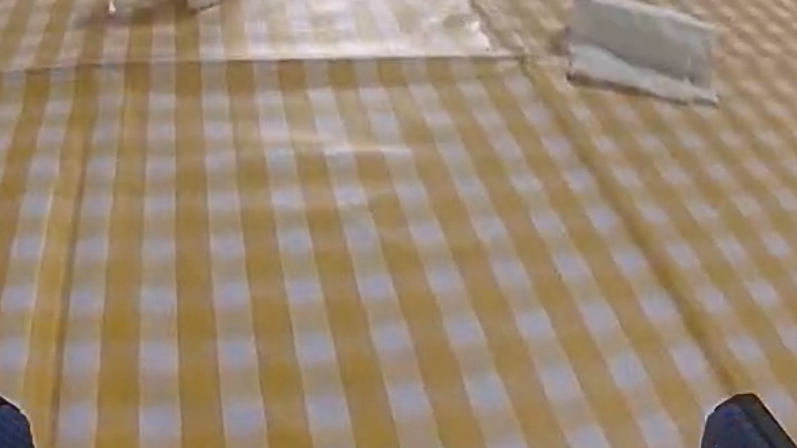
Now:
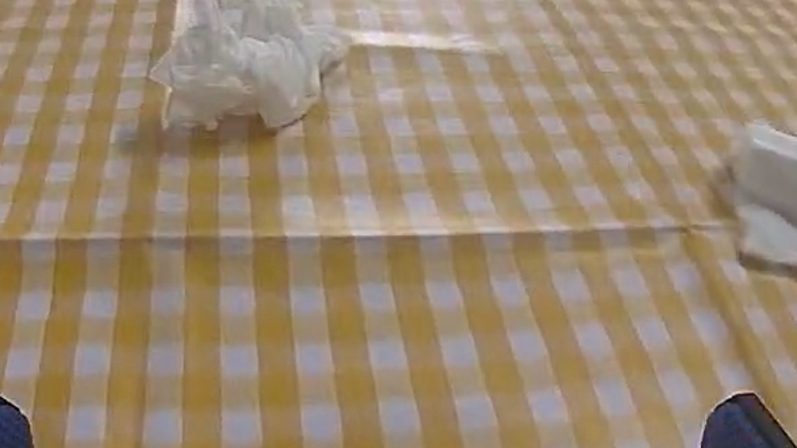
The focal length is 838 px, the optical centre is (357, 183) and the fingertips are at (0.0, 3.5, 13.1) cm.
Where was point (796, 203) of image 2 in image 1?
[620, 41]
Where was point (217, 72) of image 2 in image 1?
out of view
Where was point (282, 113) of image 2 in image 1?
out of view
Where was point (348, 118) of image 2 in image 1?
[256, 3]
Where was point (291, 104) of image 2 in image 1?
out of view
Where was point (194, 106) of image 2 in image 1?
out of view
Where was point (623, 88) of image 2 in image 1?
out of view
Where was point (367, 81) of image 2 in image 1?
out of view
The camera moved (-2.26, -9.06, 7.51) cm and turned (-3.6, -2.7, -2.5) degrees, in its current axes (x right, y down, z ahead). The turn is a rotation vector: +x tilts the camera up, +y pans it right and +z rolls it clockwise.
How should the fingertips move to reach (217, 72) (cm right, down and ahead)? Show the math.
Same point in image 1: out of view, so can't triangulate
Estimated depth ≈ 29.3 cm
Right of the camera = (x − centre x) × depth / focal length = (217 − 357) × 29.3 / 838 = -4.9 cm
Down from the camera = (y − centre y) × depth / focal length = (72 − 183) × 29.3 / 838 = -3.9 cm
Offset = (right, down, depth) − fingertips = (-4.9, -3.9, 29.3) − (0.0, 3.5, 13.1) = (-4.9, -7.4, 16.2) cm
Between the fingers? no
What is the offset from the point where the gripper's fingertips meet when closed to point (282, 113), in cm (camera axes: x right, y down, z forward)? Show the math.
Same point in image 1: out of view, so can't triangulate
Estimated depth ≈ 31.5 cm
Right of the camera = (x − centre x) × depth / focal length = (282 − 357) × 31.5 / 838 = -2.8 cm
Down from the camera = (y − centre y) × depth / focal length = (113 − 183) × 31.5 / 838 = -2.6 cm
Offset = (right, down, depth) − fingertips = (-2.8, -2.6, 31.5) − (0.0, 3.5, 13.1) = (-2.8, -6.1, 18.4) cm
Between the fingers? no
